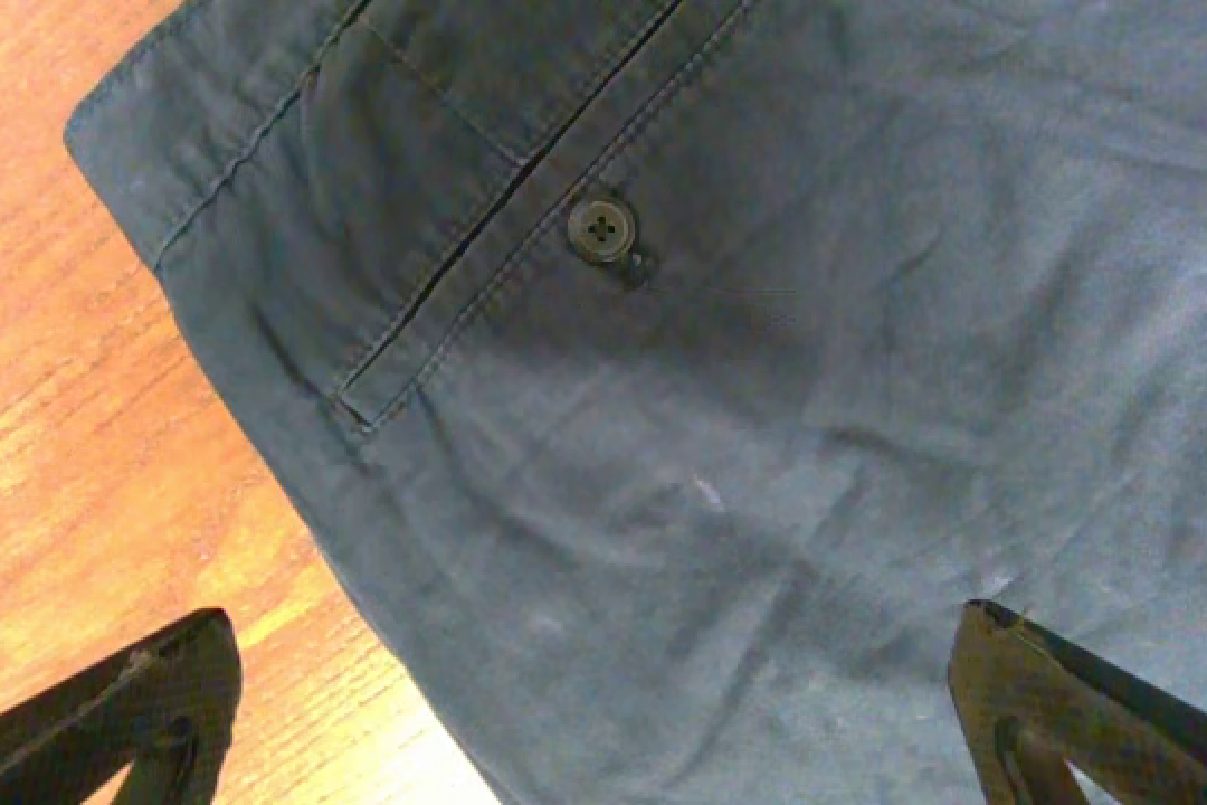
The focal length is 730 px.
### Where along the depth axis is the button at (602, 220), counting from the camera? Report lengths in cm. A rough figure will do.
16 centimeters

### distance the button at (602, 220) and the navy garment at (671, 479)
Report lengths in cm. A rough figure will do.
6 centimeters

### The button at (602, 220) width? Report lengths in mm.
15 millimeters

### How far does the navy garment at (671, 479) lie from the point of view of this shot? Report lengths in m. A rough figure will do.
0.17 meters

